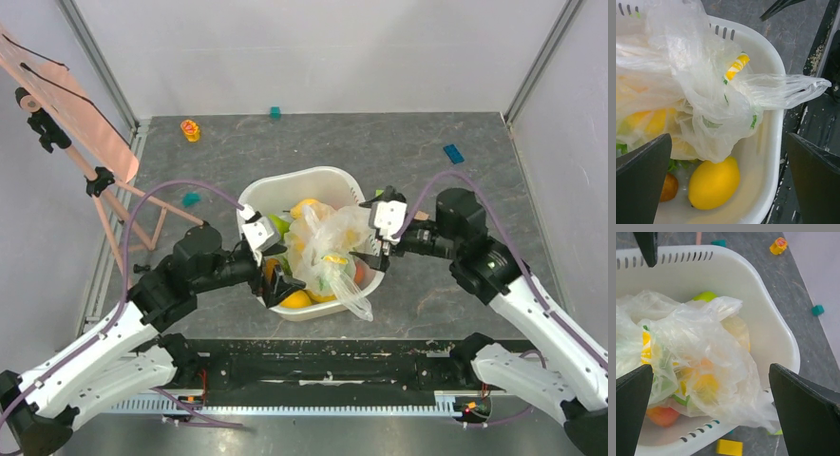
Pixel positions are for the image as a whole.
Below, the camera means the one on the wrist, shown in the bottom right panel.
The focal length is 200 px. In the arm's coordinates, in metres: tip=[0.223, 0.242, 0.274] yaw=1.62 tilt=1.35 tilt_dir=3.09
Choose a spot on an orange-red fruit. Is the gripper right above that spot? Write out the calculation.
Orange-red fruit: pixel (662, 415)
Where the gripper would land: (669, 398)
Error right in the picture ≈ 0.005 m (measured parallel to the ground, though from here the point appears left of the landing spot)
Error up in the picture ≈ -0.014 m
Picture right, in the arm's axes = (cos(yaw), sin(yaw)) = (cos(1.62), sin(1.62)) = (-0.049, 0.999)
Picture up, in the arm's axes = (-sin(yaw), cos(yaw)) = (-0.999, -0.049)
Move = error right · picture right + error up · picture up = 0.005 · (-0.049, 0.999) + (-0.014) · (-0.999, -0.049) = (0.014, 0.006) m
Goal = tip + move = (0.223, 0.242) + (0.014, 0.006) = (0.237, 0.248) m
Distance to move = √(0.014² + 0.006²) = 0.015 m
Lined up (within 0.02 m)? 0.015 < 0.02, so yes
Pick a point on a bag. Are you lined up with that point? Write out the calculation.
Bag: pixel (697, 344)
Where the gripper would land: (669, 398)
Error right in the picture ≈ 0.003 m
Error up in the picture ≈ 0.037 m
Picture right, in the arm's axes = (cos(yaw), sin(yaw)) = (cos(1.62), sin(1.62)) = (-0.049, 0.999)
Picture up, in the arm's axes = (-sin(yaw), cos(yaw)) = (-0.999, -0.049)
Move = error right · picture right + error up · picture up = 0.003 · (-0.049, 0.999) + 0.037 · (-0.999, -0.049) = (-0.037, 0.001) m
Goal = tip + move = (0.223, 0.242) + (-0.037, 0.001) = (0.186, 0.243) m
Distance to move = √((-0.037)² + 0.001²) = 0.037 m
Lined up (within 0.02 m)? 0.037 ≥ 0.02, so no
